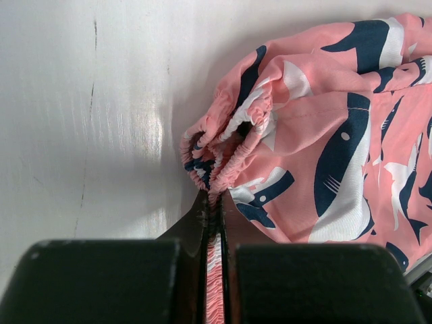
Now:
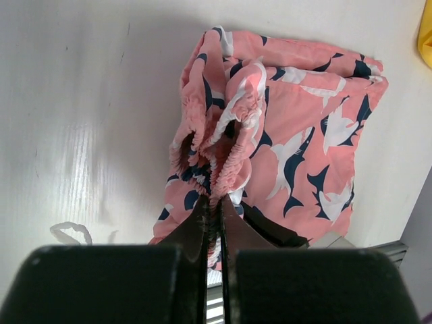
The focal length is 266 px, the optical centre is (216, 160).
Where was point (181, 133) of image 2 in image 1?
moved
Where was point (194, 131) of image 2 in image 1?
moved
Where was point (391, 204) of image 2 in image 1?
out of view
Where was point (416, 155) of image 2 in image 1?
out of view
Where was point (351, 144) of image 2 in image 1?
out of view
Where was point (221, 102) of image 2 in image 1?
moved
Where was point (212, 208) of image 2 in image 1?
on the gripper
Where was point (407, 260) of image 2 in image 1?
out of view
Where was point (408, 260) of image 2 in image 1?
out of view
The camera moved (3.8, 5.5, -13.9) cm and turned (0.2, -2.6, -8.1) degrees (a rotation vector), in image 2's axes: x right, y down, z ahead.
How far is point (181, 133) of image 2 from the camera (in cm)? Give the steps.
Same point in image 1: it moved, so can't triangulate
Depth by eye ≈ 14.0 cm
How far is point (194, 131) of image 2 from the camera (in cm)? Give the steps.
Same point in image 1: it moved, so can't triangulate
Depth by eye ≈ 13.7 cm
